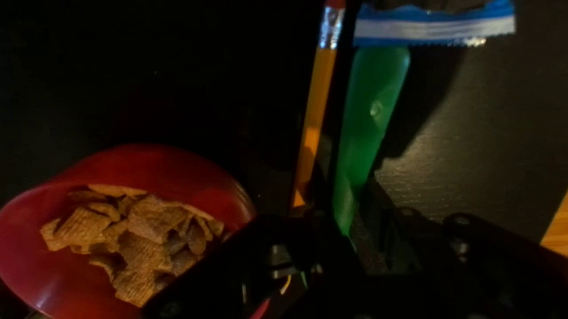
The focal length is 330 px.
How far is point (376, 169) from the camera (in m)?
0.17
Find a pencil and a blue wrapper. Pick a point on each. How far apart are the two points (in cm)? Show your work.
Pencil: at (318, 95), depth ≈ 14.4 cm
Blue wrapper: at (435, 27), depth ≈ 11.1 cm
Gap across the image ≈ 4.0 cm
Depth gap = 14.4 - 11.1 = 3.3 cm
Total distance = sqrt(gap across the image^2 + depth gap^2) = sqrt(4.0^2 + 3.3^2) = 5.2 cm
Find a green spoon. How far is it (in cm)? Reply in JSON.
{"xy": [372, 99], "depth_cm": 12.7}
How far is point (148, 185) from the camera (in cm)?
12.6
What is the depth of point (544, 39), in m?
0.13
